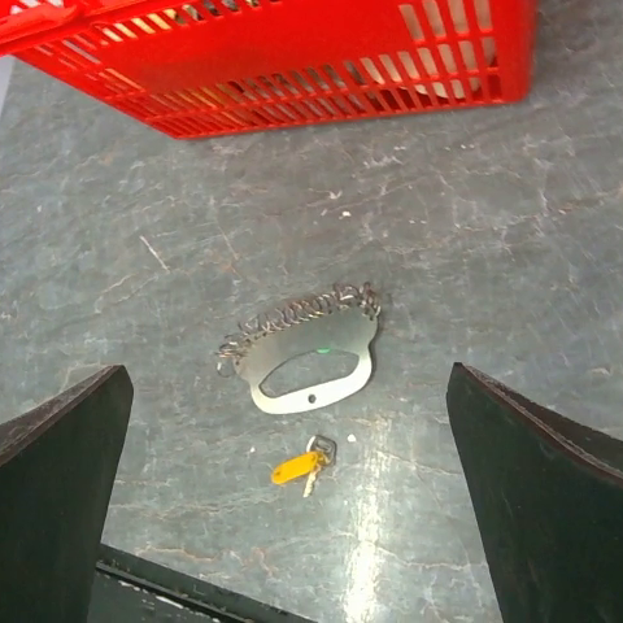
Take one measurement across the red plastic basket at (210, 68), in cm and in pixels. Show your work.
Physical span ~ 41.2 cm
Edge pixels: (38, 68), (530, 68)
Span in pixels = 530 - 38 = 492 px
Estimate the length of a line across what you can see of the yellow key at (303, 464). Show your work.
Physical span ~ 5.2 cm
Edge pixels: (271, 478), (325, 456)
Span in pixels = sqrt((325 - 271)**2 + (478 - 456)**2) = 58 px
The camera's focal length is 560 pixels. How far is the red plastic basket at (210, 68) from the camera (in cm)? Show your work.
Depth = focal length * physical span / span in pixels = 560 * 41.2 / 492 = 46.9 cm
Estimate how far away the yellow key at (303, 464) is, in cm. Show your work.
Depth = focal length * physical span / span in pixels = 560 * 5.2 / 58 = 50.2 cm
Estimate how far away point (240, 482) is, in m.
0.513
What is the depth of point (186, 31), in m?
0.403
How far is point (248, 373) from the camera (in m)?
0.534
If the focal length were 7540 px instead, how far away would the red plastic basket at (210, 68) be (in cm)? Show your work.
Depth = focal length * physical span / span in pixels = 7540 * 41.2 / 492 = 631.4 cm
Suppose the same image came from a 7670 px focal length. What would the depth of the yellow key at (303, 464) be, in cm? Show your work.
Depth = focal length * physical span / span in pixels = 7670 * 5.2 / 58 = 687.7 cm
